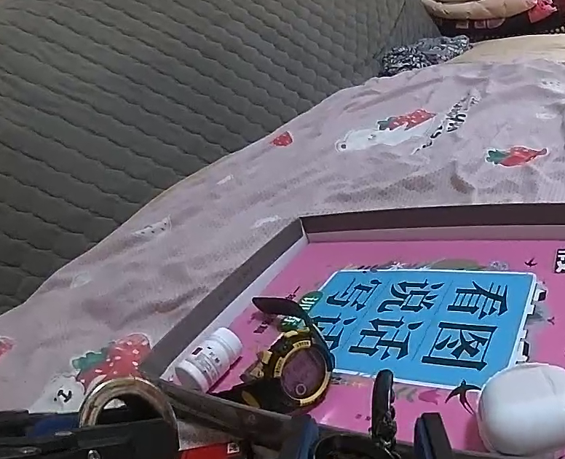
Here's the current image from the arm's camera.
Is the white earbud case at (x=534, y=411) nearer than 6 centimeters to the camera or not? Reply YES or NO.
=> NO
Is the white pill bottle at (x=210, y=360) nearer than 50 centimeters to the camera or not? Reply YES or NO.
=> YES
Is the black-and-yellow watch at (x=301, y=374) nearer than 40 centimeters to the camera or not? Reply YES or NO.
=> YES
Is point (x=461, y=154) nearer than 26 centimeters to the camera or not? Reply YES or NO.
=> NO
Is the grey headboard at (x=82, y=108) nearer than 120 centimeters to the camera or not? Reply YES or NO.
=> YES
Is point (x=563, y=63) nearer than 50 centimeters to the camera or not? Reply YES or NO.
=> NO
